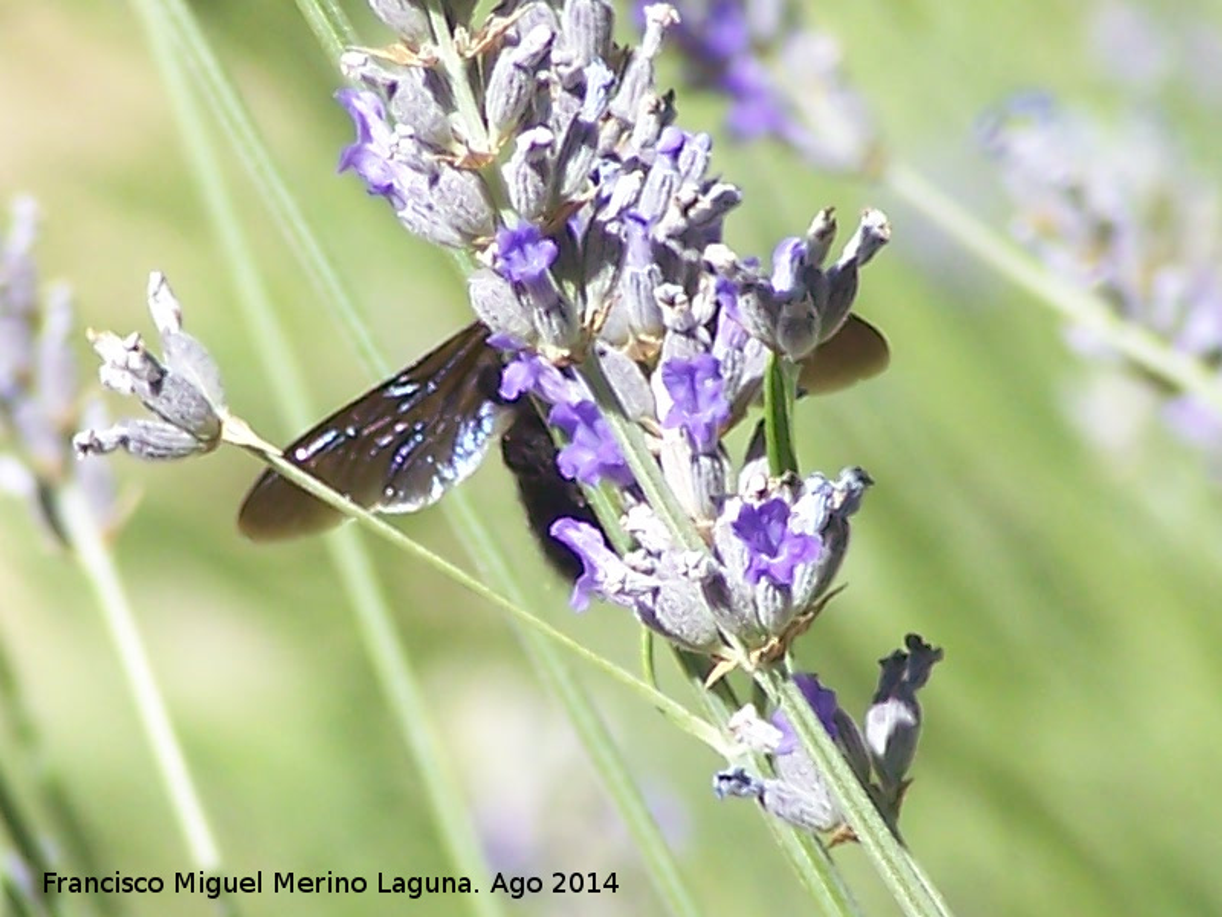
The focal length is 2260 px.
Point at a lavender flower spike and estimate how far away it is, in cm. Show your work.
Position in the image: (159, 388)
Edges: (158, 457), (161, 274)
Size in pixels = √((161 − 158)² + (457 − 274)²) = 183 px
Actual size ≈ 1.2 cm
Distance from the camera = focal length × actual size / size in pixels = 2260 × 1.2 / 183 = 14.8 cm
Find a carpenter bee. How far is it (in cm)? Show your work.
Position in the image: (459, 434)
Edges: (248, 494), (885, 352)
Size in pixels = √((885 − 248)² + (494 − 352)²) = 653 px
Actual size ≈ 4.8 cm
Distance from the camera = focal length × actual size / size in pixels = 2260 × 4.8 / 653 = 16.6 cm
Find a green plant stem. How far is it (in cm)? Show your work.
Position in the image: (469, 583)
Edges: (226, 427), (726, 748)
Size in pixels = √((726 − 226)² + (748 − 427)²) = 594 px
Actual size ≈ 3.6 cm
Distance from the camera = focal length × actual size / size in pixels = 2260 × 3.6 / 594 = 13.7 cm
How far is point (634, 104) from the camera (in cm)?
14.4
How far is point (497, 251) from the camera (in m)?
0.14
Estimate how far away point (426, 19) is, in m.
0.14
